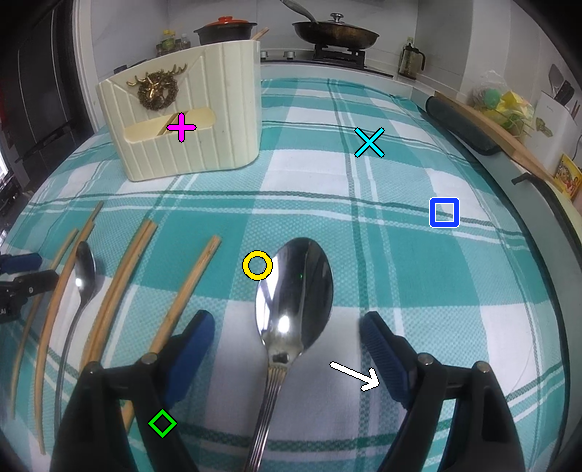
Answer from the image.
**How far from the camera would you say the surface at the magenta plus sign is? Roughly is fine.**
The depth is 16 cm.

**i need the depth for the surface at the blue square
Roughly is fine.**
Looks like 17 cm.

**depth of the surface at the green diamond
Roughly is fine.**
4 cm.

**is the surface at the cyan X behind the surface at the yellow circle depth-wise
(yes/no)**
Yes

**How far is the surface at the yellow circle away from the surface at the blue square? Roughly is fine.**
Estimated: 18 cm.

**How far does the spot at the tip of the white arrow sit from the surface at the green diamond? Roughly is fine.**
I get 10 cm.

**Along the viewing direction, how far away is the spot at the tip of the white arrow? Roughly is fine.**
The depth is 9 cm.

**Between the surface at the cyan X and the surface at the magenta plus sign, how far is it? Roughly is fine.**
I'd say 22 cm.

